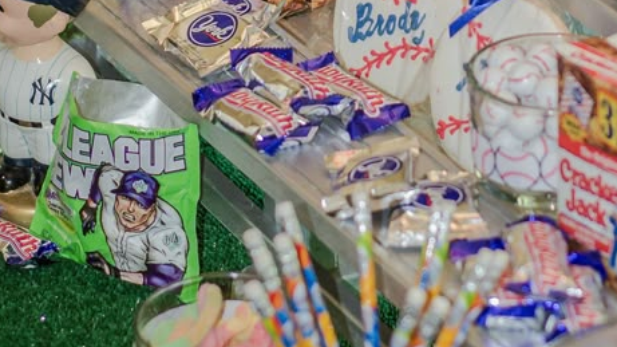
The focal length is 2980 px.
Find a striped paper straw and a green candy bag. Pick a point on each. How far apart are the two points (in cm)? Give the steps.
Striped paper straw: pixel (321, 311), depth ≈ 140.7 cm
Green candy bag: pixel (123, 185), depth ≈ 162.4 cm
Difference in the image plane ≈ 11.8 cm
Depth difference = 162.4 - 140.7 = 21.7 cm
Distance = sqrt(difference in the image plane^2 + depth difference^2) = sqrt(11.8^2 + 21.7^2) = 24.7 cm
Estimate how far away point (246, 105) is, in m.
1.579
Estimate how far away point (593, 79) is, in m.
1.395
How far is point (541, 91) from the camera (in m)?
1.482
